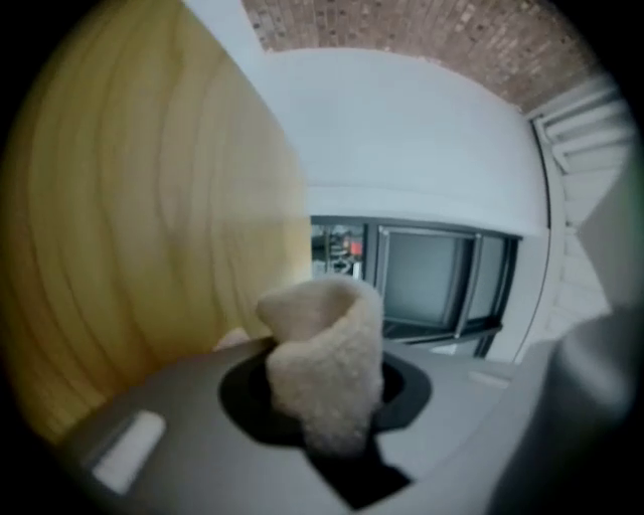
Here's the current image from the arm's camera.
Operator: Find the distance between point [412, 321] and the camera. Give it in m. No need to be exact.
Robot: Point [412, 321] sits about 1.16 m away.
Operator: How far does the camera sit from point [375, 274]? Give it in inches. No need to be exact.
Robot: About 37 in from the camera.
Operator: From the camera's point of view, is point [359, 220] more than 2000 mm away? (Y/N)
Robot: N.
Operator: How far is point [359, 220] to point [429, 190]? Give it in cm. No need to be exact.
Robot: Roughly 40 cm.
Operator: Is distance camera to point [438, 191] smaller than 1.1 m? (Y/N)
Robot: Y.
